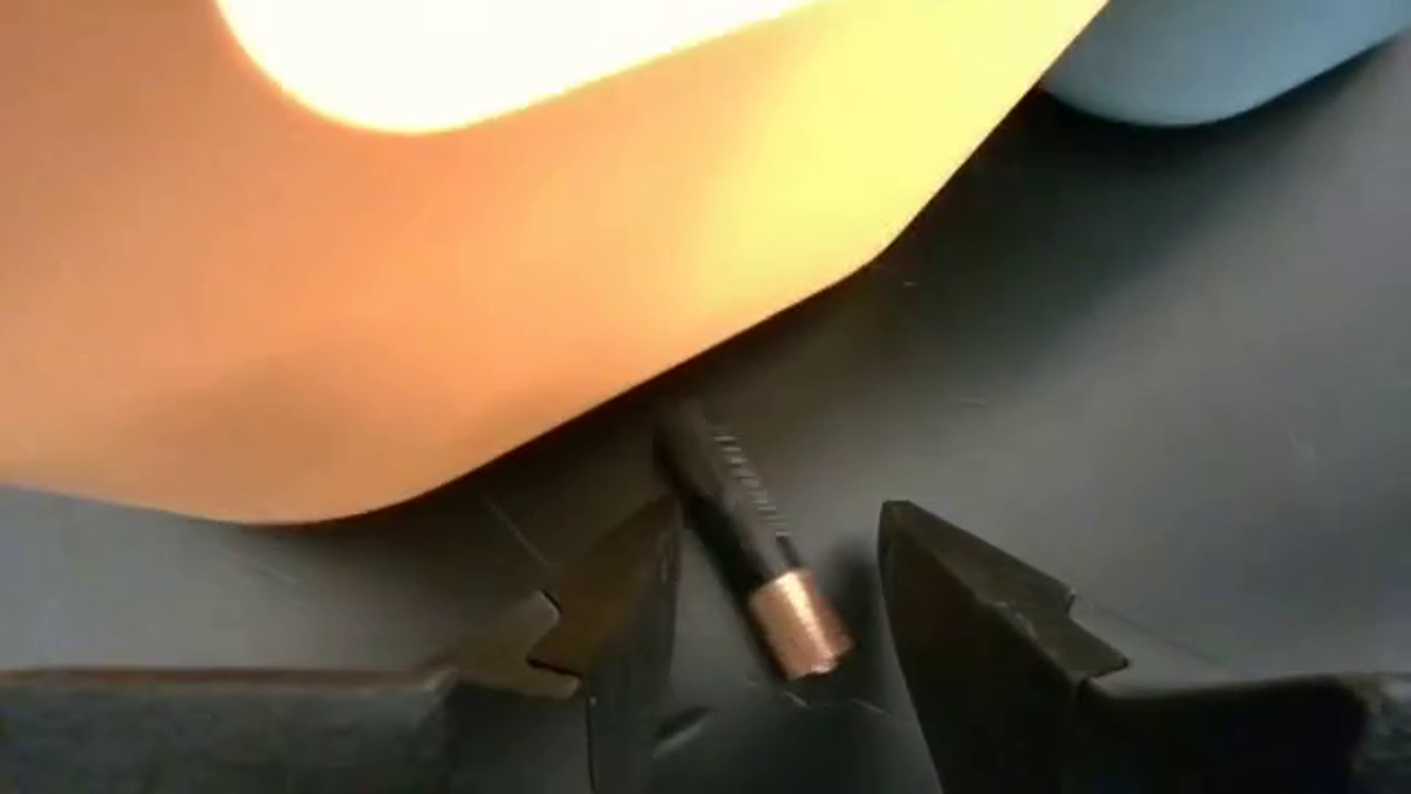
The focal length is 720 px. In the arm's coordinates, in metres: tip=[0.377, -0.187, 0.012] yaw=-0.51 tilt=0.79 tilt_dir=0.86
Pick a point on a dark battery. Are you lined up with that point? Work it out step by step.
Dark battery: at (728, 512)
Going straight down, the gripper lands at: (762, 543)
Offset right in the picture ≈ -0.005 m
Offset up in the picture ≈ 0.005 m
Picture right, in the arm's axes = (cos(yaw), sin(yaw)) = (cos(-0.51), sin(-0.51)) = (0.873, -0.488)
Picture up, in the arm's axes = (-sin(yaw), cos(yaw)) = (0.488, 0.873)
Move = offset right × picture right + offset up × picture up = -0.005 × (0.873, -0.488) + 0.005 × (0.488, 0.873) = (-0.002, 0.007) m
Goal = tip + move = (0.377, -0.187) + (-0.002, 0.007) = (0.375, -0.180) m
Length of the move = √((-0.002)² + 0.007²) = 0.007 m
Lined up (within 0.02 m)? 0.007 < 0.02, so yes
